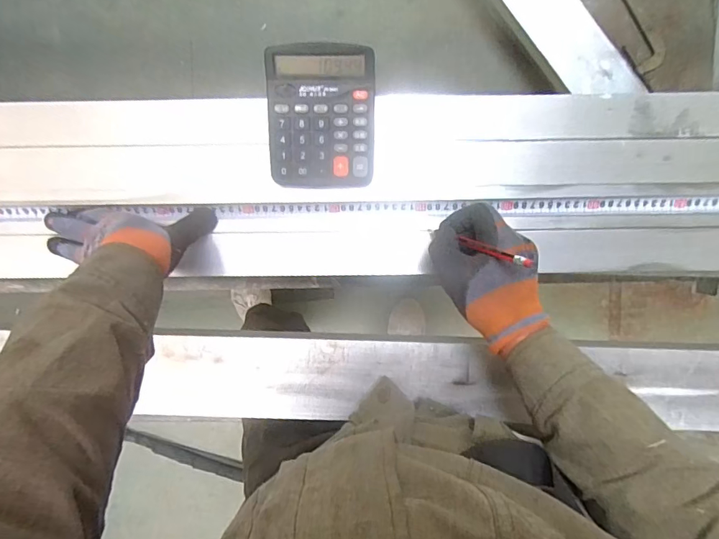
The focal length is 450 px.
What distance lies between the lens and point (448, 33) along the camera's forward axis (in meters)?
1.246

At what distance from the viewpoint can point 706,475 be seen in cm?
32.6

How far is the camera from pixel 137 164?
0.682m

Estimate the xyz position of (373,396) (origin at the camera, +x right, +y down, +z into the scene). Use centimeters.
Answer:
(1.6, 14.6, 51.6)

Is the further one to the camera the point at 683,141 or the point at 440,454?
the point at 683,141

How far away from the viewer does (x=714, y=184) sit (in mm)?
516

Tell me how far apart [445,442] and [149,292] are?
0.951ft

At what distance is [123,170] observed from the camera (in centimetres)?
67.0

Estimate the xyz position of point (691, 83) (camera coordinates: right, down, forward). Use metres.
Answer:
(0.903, -0.506, 1.218)

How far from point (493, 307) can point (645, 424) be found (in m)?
0.148

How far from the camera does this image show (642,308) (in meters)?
1.296

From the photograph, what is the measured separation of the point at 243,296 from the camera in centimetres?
124.5

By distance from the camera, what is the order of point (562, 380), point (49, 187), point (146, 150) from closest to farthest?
point (562, 380)
point (49, 187)
point (146, 150)

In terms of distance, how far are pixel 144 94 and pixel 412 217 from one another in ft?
3.604

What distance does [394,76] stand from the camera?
130.5 centimetres

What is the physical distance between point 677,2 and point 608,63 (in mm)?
358

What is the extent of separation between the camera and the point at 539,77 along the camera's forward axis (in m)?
1.197

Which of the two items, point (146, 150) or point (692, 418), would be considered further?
point (146, 150)

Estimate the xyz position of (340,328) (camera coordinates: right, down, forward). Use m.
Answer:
(-0.057, 0.175, 1.315)

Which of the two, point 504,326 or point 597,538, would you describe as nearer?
point 597,538

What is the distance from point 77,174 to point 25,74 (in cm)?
90.5

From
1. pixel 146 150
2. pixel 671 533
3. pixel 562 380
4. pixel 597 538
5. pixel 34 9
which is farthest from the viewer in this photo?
pixel 34 9

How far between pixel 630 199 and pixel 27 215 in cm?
70.8
